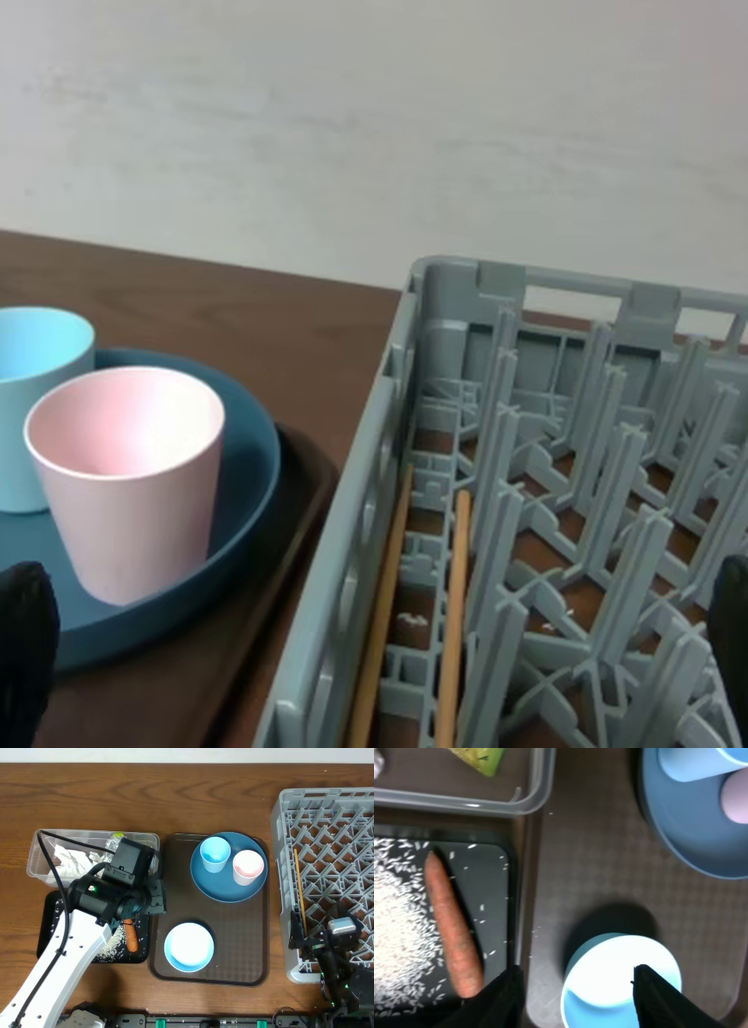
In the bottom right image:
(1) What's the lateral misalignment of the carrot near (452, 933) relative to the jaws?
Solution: 106 millimetres left
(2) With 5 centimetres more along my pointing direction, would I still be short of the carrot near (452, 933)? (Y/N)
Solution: Y
